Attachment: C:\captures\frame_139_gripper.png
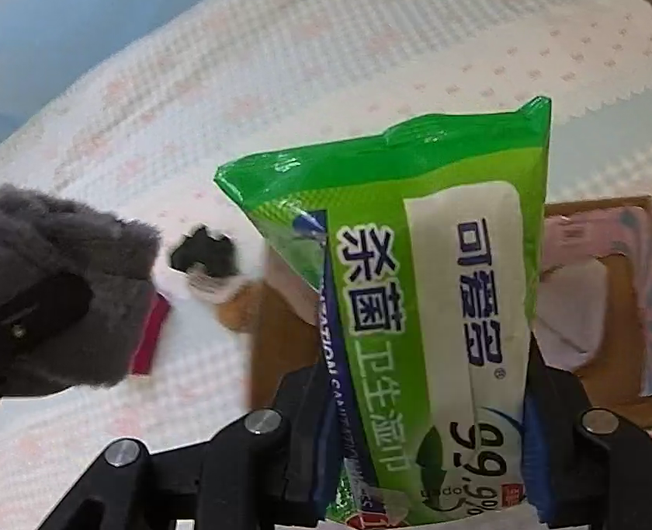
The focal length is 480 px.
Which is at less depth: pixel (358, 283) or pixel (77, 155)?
Pixel (358, 283)

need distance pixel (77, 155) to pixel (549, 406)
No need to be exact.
76cm

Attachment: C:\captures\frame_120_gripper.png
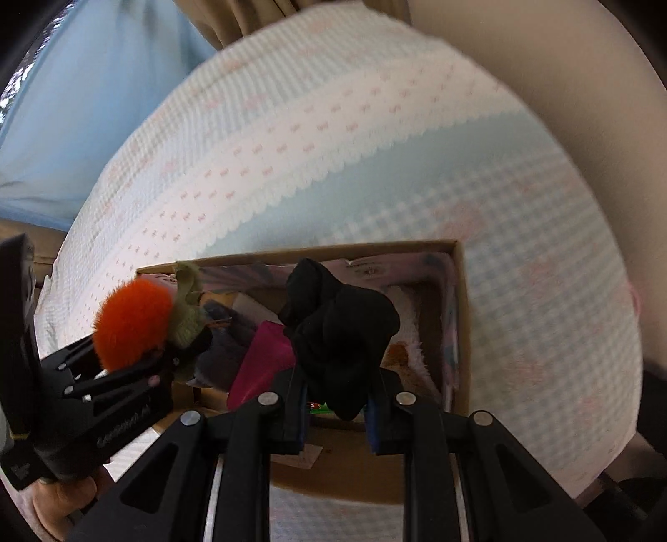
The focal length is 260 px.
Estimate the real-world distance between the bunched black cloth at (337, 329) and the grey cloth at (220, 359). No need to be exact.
15cm

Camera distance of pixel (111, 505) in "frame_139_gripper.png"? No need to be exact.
6cm

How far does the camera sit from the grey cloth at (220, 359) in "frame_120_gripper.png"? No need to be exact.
19cm

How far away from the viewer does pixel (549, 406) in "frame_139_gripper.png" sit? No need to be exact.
8cm

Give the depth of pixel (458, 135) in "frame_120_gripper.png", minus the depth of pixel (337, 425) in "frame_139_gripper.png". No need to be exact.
13cm

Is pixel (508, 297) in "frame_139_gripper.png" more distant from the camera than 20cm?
No

